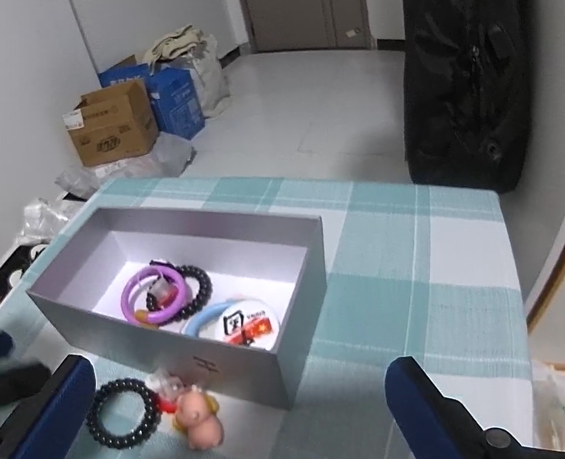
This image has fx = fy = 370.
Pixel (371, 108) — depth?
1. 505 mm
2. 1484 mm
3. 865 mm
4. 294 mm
2.
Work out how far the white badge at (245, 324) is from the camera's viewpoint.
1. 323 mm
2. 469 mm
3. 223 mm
3.
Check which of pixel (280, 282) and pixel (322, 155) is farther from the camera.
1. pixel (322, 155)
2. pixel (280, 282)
1.
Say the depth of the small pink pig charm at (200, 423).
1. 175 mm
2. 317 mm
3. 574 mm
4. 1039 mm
1.
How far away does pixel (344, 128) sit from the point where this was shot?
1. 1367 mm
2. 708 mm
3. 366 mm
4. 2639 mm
1.
